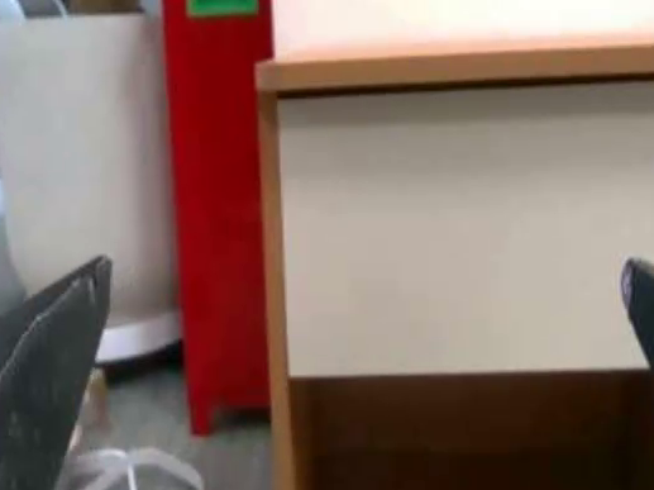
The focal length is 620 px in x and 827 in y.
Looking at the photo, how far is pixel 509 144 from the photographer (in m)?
0.39

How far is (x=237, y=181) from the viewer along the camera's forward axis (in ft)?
2.91

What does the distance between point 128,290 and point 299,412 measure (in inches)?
26.06

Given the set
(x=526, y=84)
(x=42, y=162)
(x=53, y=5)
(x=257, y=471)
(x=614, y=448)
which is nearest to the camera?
(x=526, y=84)

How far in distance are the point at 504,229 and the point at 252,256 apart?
1.828 ft

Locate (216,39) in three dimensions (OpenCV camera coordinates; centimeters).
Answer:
(-15.3, -21.3, 85.7)

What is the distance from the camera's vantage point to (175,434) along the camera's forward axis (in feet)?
3.15

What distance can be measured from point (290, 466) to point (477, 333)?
15.6 cm

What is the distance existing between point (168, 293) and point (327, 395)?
438 millimetres

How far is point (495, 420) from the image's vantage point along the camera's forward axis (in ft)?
2.50

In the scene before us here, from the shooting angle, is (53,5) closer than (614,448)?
No

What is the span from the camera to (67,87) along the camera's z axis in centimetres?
96.4

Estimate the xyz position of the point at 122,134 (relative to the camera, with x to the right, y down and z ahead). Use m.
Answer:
(-0.332, -0.134, 0.997)

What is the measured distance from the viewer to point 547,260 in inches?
16.06

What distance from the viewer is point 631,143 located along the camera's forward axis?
1.274ft

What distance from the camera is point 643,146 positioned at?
0.39 m

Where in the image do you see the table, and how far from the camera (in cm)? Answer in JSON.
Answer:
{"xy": [573, 213], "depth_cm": 40.0}

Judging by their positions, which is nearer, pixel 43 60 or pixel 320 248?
pixel 320 248
